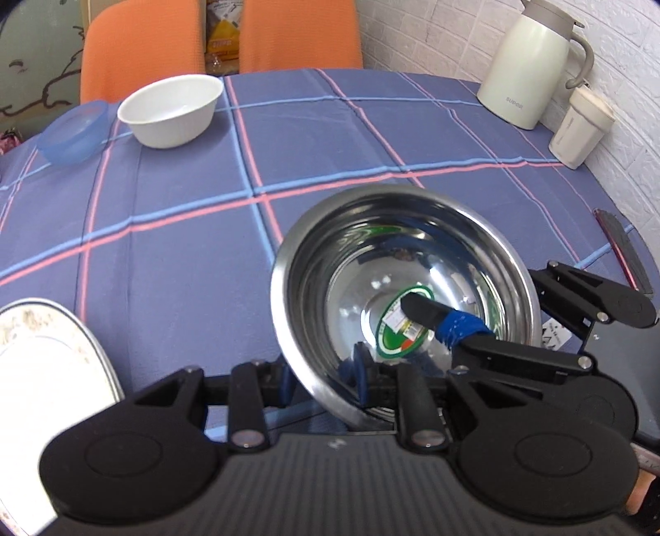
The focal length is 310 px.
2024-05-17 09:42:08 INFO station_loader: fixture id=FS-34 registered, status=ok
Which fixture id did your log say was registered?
FS-34
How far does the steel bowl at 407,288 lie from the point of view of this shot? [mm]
180 mm
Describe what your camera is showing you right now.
A table covered with a blue checked cloth stands against a white brick-patterned wall, with orange chairs on its far side. A shiny metal bowl sits in the middle, with a white bowl, a translucent blue bowl, a patterned plate, a pale jug and a cup around it. Black gripper parts fill the bottom of the view.
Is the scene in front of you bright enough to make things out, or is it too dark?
It's bright enough.
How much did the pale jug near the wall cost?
The photo can't tell me that.
